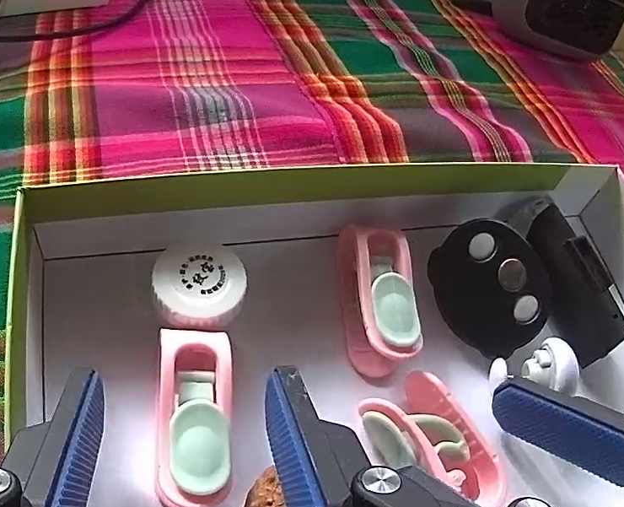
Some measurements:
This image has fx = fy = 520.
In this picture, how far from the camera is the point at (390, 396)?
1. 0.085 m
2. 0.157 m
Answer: 2.
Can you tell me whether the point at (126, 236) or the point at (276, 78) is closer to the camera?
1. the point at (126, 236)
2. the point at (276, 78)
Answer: 1.
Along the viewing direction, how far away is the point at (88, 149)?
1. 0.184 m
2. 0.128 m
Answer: 1.
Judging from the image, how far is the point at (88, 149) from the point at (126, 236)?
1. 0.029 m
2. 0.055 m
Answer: 2.
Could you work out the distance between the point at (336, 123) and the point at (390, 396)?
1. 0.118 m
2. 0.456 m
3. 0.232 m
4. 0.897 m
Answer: 1.
